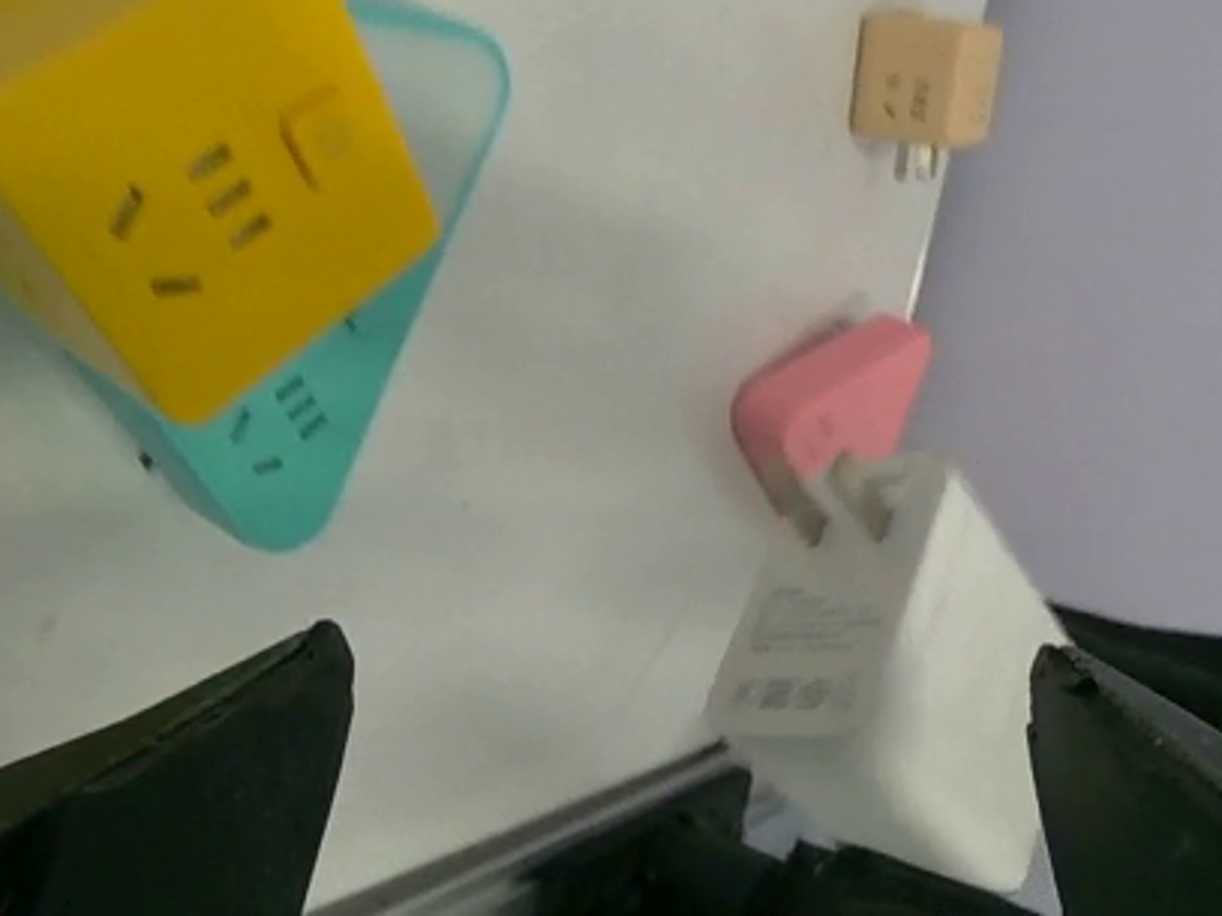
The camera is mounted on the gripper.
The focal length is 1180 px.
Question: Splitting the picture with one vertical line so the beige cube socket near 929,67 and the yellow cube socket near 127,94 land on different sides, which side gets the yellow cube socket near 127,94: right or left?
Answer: left

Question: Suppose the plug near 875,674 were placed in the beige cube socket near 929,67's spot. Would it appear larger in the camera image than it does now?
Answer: no

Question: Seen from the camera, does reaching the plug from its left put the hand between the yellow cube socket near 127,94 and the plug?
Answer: yes

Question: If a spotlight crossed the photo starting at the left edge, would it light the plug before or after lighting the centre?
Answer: after

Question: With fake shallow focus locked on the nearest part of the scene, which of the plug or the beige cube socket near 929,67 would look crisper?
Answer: the plug

